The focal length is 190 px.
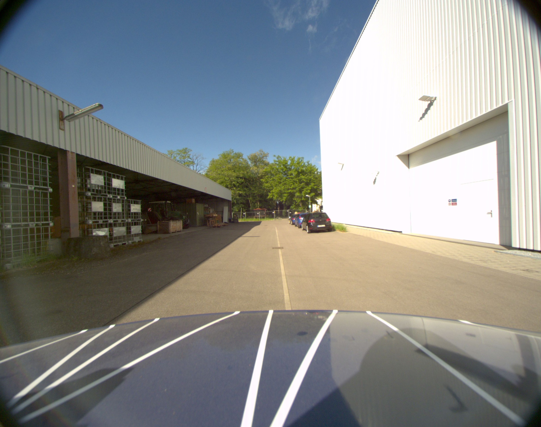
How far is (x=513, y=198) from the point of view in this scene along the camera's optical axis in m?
5.46

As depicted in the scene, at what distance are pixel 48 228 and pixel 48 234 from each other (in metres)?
0.26

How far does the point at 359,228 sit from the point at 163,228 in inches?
609

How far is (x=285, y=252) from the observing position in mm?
8402

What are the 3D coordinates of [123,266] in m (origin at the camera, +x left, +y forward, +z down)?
(4.86, 6.25, 1.66)

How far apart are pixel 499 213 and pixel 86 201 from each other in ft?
52.6

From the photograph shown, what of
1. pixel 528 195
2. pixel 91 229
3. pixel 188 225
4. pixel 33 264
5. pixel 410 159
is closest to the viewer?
pixel 528 195

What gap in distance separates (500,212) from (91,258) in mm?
13968

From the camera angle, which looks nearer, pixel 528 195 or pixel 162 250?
pixel 528 195

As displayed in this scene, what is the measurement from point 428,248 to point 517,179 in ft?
10.2

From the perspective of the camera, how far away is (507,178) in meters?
6.08

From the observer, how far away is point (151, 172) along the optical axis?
37.8 feet

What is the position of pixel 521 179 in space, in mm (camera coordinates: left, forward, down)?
(-6953, 5283, -994)

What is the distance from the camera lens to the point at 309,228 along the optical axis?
13076 mm

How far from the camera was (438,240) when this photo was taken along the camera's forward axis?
28.4ft

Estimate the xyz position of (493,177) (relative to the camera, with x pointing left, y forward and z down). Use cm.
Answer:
(-763, 653, -130)

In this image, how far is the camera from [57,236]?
6.83 metres

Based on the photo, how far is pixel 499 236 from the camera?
6393 mm

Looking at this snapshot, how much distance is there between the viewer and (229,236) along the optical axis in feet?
44.2

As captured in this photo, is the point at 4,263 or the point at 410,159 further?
the point at 410,159

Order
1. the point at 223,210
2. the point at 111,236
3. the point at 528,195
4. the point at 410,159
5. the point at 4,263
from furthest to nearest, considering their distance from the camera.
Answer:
the point at 223,210
the point at 410,159
the point at 111,236
the point at 4,263
the point at 528,195

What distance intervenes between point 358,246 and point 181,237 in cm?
1133

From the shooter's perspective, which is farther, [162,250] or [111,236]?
[111,236]
